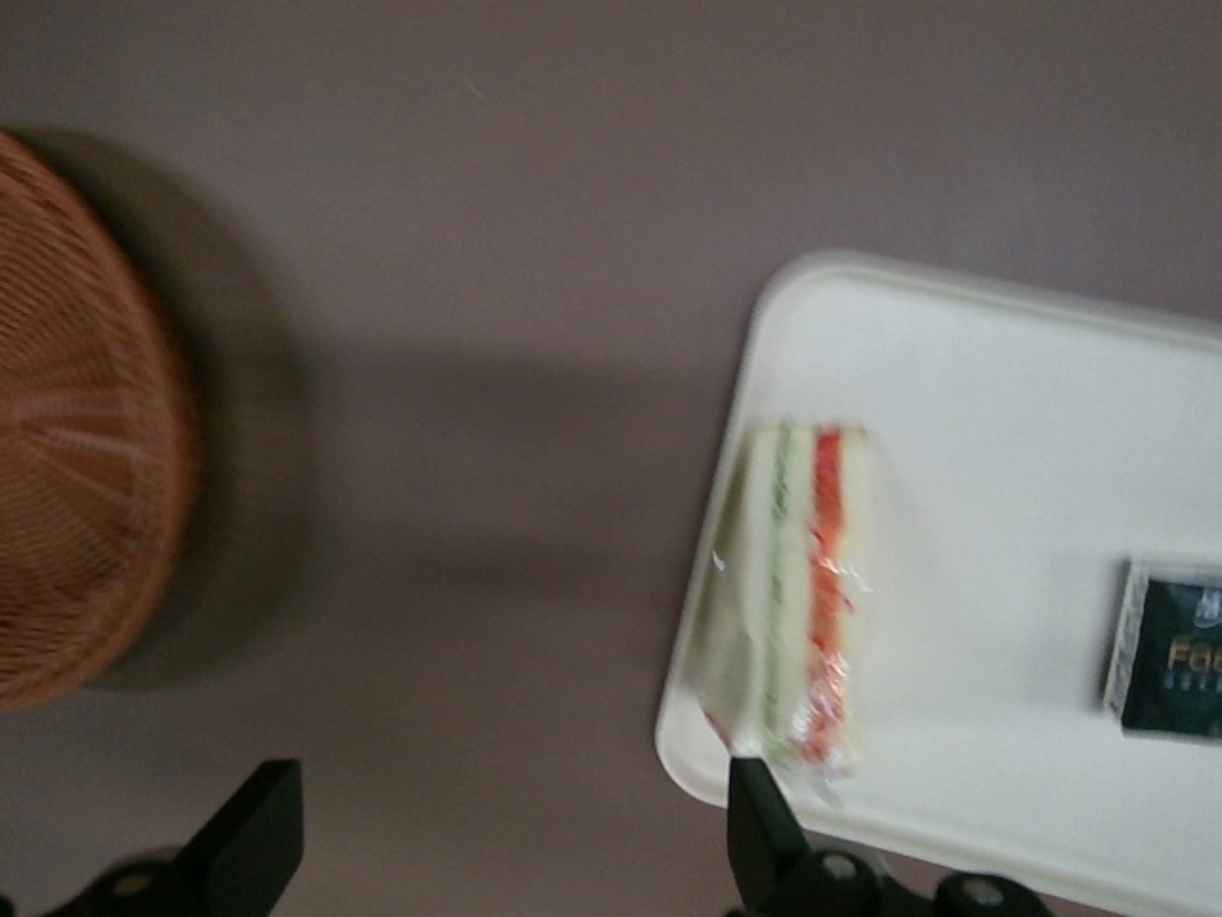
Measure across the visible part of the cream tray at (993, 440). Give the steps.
Actual size ≈ 27.3 cm
Edges: (928, 860), (1051, 295)
Size in pixels = √((1051 - 928)² + (860 - 295)²) = 578 px
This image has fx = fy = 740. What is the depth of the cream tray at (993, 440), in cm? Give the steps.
Distance = focal length · actual size / size in pixels = 740 · 27.3 / 578 = 35.0 cm
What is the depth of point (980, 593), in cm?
33.9
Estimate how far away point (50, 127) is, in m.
0.361
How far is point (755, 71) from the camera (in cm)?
31.4
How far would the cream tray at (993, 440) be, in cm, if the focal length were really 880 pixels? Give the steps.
Distance = focal length · actual size / size in pixels = 880 · 27.3 / 578 = 41.6 cm
